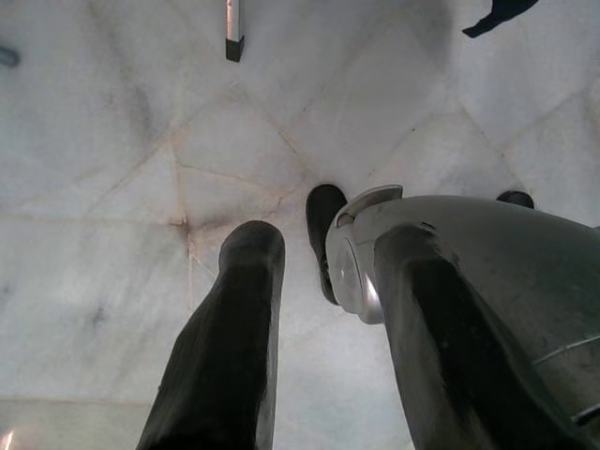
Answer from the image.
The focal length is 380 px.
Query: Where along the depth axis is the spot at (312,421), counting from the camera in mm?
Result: 643mm.
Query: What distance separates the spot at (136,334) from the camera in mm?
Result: 621mm.
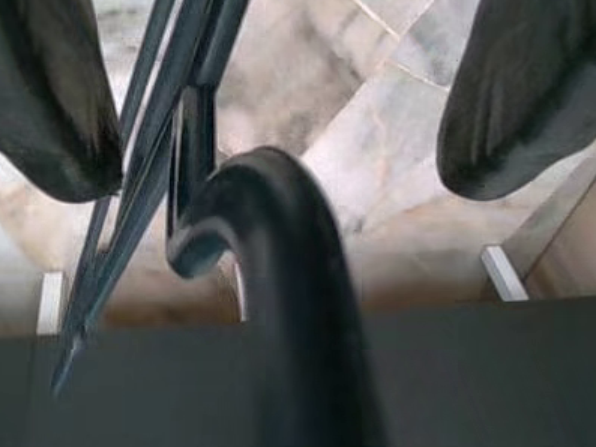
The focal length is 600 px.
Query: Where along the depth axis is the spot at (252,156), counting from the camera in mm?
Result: 69mm.
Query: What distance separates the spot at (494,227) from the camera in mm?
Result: 1401mm.
